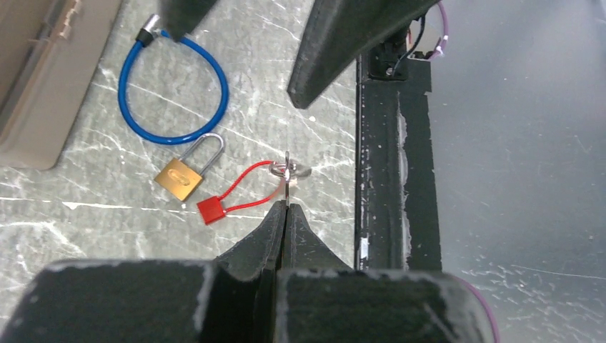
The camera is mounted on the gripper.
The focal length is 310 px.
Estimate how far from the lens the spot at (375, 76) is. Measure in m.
0.540
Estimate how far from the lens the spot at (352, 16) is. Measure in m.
0.090
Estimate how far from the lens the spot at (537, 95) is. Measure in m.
0.552
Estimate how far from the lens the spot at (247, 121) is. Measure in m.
0.509
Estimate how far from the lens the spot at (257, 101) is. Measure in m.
0.523
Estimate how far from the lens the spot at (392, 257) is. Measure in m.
0.445
